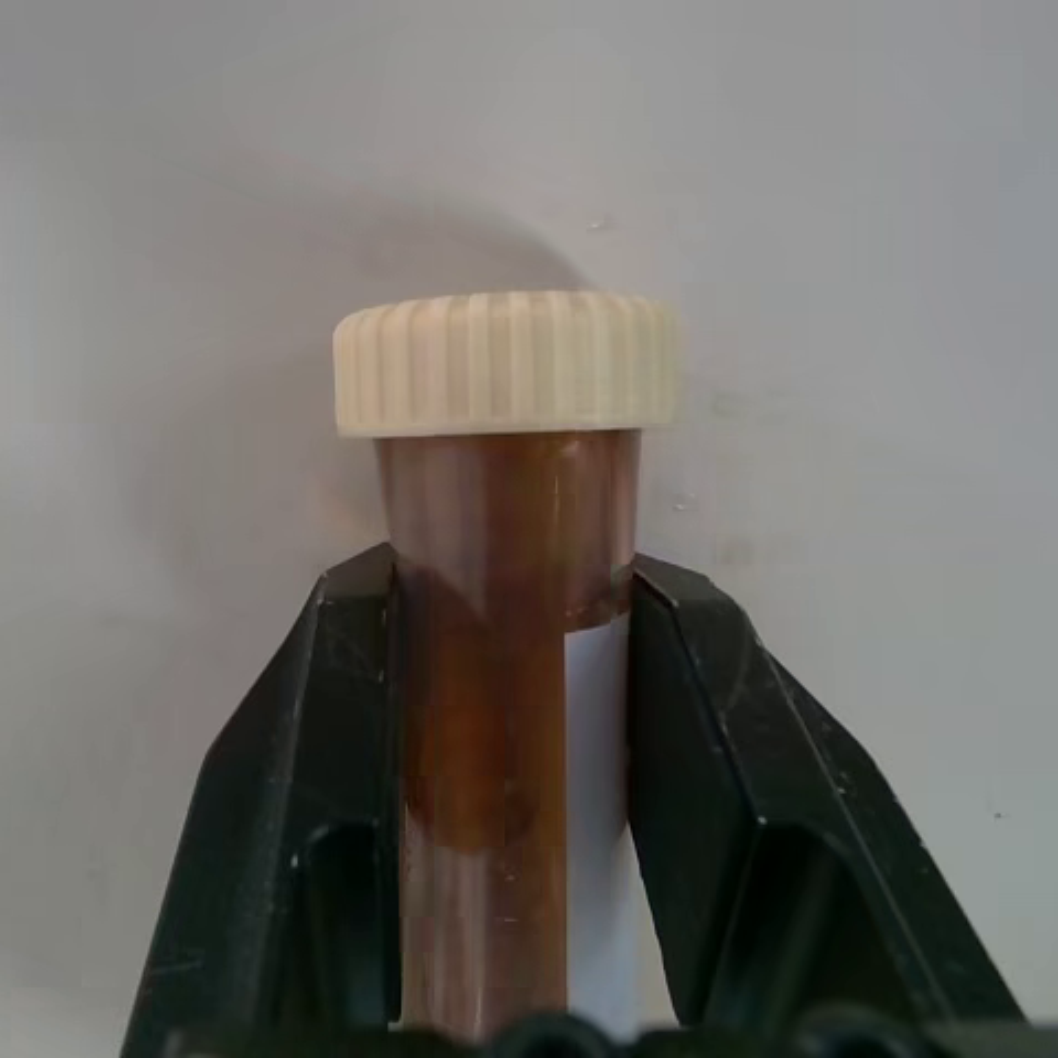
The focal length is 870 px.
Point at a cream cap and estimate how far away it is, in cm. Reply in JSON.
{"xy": [549, 358], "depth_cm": 7.2}
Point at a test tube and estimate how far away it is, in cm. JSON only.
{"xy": [505, 406], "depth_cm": 7.3}
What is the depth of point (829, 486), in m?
0.108
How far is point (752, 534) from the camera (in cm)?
10.8
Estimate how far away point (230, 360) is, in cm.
10.1
